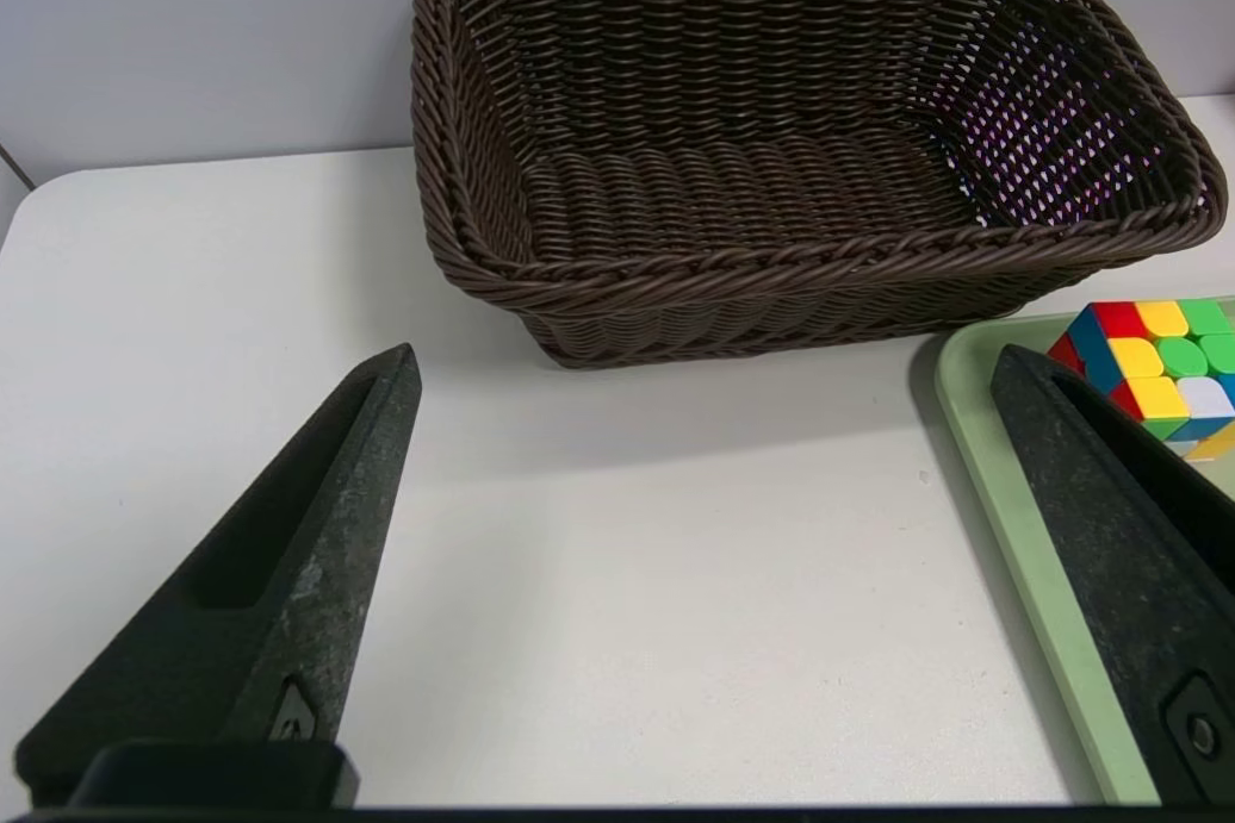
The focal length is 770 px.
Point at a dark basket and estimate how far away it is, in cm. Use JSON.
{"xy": [811, 145], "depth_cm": 41.9}
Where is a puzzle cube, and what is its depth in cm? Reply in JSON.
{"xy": [1170, 372], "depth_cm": 28.9}
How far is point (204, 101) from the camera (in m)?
0.385
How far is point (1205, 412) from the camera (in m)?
0.279
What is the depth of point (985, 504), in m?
0.312
